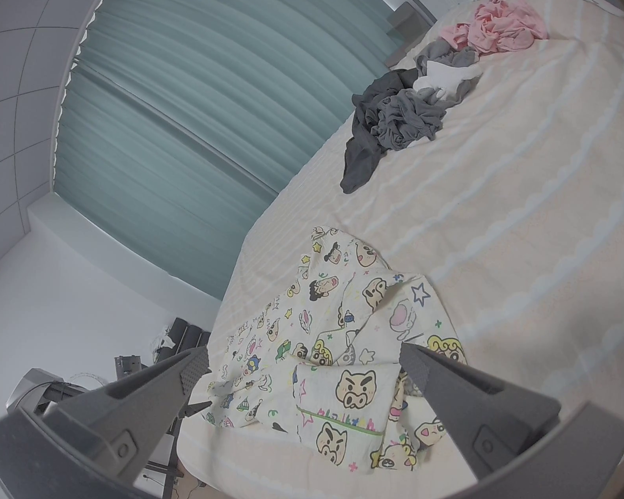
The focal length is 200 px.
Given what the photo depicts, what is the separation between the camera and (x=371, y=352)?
0.727 feet

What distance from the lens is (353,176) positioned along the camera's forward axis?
1.648ft

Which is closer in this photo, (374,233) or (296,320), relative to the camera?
(374,233)

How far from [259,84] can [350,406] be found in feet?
5.561

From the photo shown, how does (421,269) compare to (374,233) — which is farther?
(374,233)

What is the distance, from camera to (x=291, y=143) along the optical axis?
56.57 inches

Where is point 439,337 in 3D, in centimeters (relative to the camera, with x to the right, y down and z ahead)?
(12.7, 8.7, 17.5)

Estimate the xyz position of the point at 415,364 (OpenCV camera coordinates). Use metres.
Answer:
(0.046, 0.050, 0.077)

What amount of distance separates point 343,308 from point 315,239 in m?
0.189

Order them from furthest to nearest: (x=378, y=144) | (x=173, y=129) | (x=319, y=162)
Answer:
(x=173, y=129) > (x=319, y=162) > (x=378, y=144)

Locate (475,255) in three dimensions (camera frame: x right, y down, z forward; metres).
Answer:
(0.179, 0.006, 0.188)

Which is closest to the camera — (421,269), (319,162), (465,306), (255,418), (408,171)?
(465,306)

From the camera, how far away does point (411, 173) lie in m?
0.352

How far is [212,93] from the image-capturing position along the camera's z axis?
115.9 centimetres

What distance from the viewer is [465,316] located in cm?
16.7

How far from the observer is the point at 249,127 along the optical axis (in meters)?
1.341

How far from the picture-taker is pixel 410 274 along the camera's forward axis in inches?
8.93

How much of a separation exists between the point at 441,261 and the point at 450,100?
1.241 feet

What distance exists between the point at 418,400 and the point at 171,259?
2.496 m

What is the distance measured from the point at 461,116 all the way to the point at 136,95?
2096mm

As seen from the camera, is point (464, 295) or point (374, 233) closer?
point (464, 295)

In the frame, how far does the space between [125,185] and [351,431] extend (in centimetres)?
238.4

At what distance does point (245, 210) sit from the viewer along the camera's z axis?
5.764 ft
